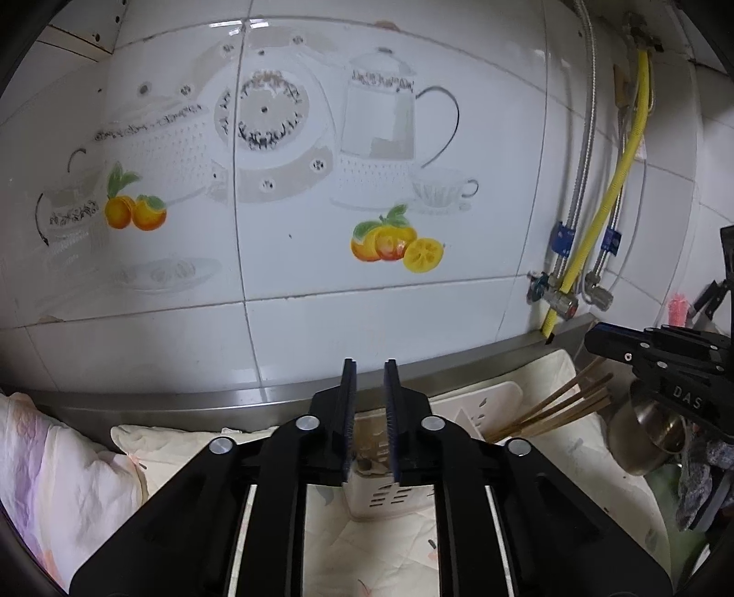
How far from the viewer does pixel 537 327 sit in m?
0.432

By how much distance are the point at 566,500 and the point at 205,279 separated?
0.268m

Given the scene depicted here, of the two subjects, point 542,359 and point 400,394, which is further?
point 542,359

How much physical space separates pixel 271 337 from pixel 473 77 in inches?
13.07

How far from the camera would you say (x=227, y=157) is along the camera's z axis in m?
0.179

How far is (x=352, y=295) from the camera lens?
27.8 cm

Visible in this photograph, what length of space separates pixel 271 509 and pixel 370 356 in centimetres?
28.2

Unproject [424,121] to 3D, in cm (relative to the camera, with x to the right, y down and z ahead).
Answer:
(4.9, -15.6, 21.4)

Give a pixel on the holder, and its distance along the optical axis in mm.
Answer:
(380, 492), 208 mm

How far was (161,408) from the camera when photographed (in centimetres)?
23.4

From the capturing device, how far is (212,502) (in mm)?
43

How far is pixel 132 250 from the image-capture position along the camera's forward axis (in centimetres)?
17.9

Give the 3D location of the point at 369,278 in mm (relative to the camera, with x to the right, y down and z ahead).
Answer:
(0, -18, 275)

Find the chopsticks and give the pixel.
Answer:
(555, 409)

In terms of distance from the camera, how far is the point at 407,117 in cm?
20.8

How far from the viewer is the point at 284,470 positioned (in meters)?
0.056

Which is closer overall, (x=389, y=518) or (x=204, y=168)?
(x=204, y=168)

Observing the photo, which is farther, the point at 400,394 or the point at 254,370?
the point at 254,370

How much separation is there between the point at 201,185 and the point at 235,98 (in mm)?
73
